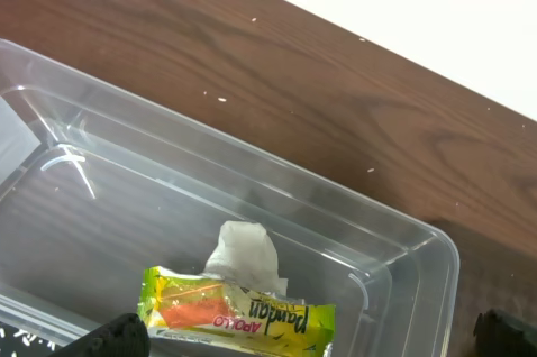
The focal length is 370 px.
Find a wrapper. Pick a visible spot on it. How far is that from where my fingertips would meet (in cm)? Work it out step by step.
Where the fingertips would meet: at (306, 332), depth ≈ 9.5 cm
Wrapper: at (196, 308), depth ≈ 24.8 cm
Ahead = object depth - fingertip depth = 24.8 - 9.5 = 15.3 cm
Right of the fingertips ≈ -7.7 cm
Down from the fingertips ≈ 3.8 cm
Straight-line distance = √(ahead² + right² + down²) = √(15.3² + (-7.7)² + 3.8²) = 17.5 cm
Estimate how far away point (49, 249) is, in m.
0.272
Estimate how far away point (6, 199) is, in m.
0.279
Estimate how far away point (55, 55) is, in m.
0.346
